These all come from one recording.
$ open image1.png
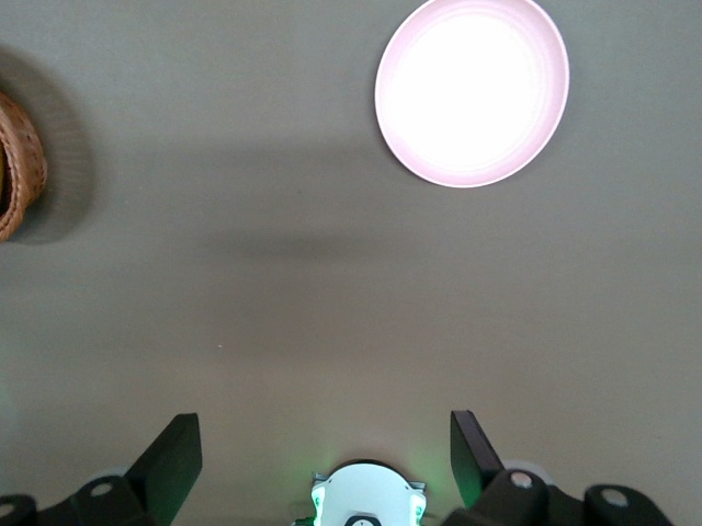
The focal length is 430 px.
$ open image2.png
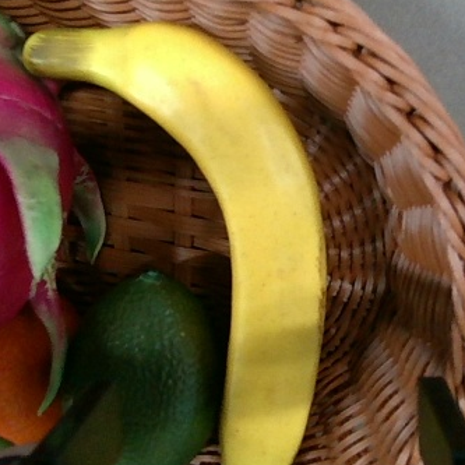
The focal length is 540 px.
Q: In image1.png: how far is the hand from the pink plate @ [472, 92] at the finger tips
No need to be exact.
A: ~40 centimetres.
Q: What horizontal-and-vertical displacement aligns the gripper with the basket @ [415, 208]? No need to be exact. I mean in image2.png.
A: 5 centimetres right, 5 centimetres up.
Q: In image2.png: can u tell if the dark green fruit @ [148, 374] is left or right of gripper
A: Left.
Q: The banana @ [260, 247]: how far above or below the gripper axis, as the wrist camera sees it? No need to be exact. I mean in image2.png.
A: 4 centimetres up.
